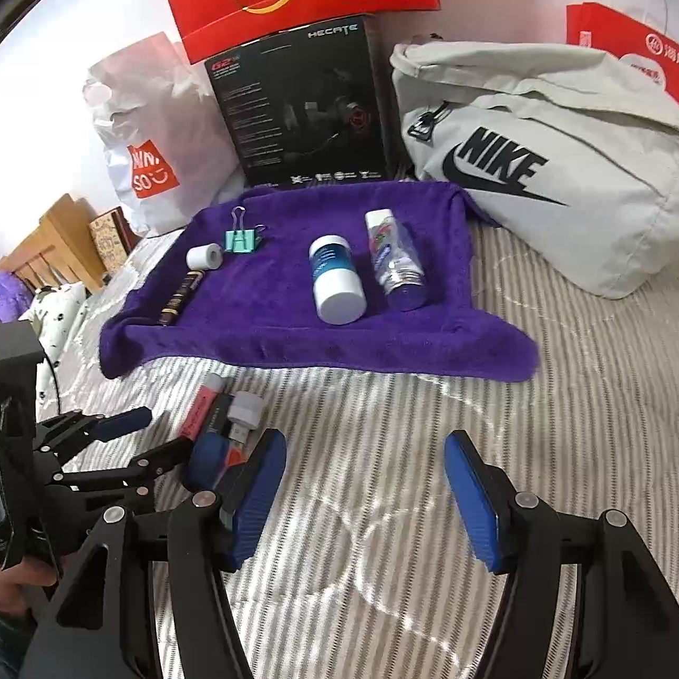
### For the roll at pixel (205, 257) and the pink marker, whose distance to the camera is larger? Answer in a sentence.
The roll is further.

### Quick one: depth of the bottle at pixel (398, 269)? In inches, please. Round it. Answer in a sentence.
I'd say 9 inches.

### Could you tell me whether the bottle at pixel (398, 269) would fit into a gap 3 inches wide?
Yep

